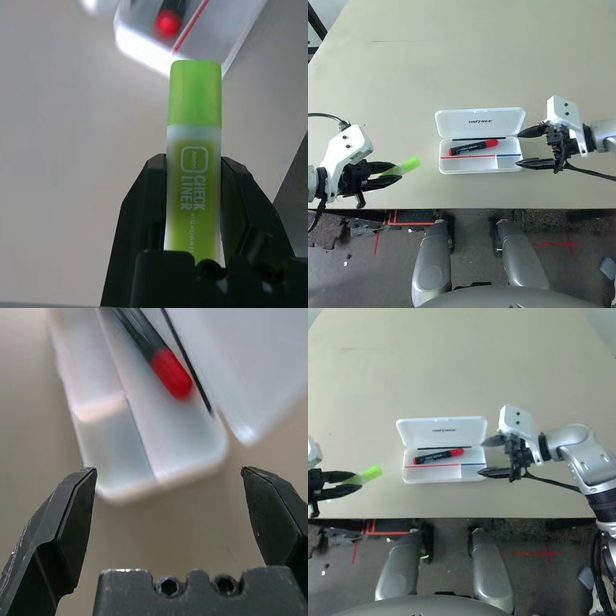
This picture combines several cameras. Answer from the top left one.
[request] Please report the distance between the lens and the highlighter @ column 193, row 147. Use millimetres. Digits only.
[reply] 102
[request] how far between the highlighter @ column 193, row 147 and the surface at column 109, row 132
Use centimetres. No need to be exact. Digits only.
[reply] 8
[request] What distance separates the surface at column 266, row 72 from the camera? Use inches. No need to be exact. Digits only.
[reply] 7
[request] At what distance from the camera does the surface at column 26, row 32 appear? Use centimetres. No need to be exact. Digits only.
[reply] 19
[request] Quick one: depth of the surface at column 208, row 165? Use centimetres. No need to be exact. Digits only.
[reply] 10
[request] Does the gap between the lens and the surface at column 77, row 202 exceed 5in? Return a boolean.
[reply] True
